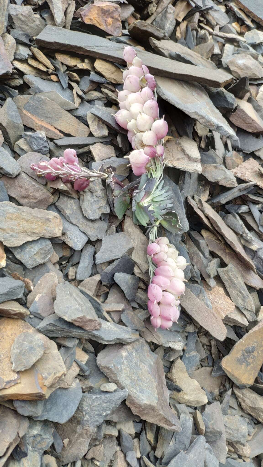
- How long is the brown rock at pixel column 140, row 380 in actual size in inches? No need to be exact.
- About 4 inches
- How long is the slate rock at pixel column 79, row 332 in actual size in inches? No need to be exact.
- About 4 inches
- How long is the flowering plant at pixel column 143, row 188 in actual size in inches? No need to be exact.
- About 12 inches
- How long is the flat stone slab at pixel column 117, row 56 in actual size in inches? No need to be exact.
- About 9 inches
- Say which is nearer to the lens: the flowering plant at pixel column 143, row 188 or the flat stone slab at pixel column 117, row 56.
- The flowering plant
